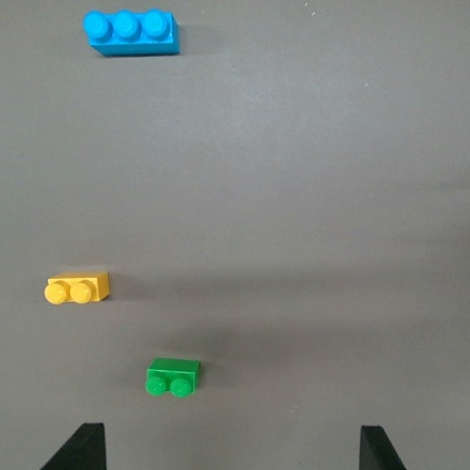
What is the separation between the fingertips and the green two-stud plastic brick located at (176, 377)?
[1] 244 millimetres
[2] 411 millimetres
2
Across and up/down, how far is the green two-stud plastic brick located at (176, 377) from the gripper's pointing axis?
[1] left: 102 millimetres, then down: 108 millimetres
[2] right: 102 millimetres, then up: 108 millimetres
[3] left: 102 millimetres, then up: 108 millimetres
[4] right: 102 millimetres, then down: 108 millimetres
1
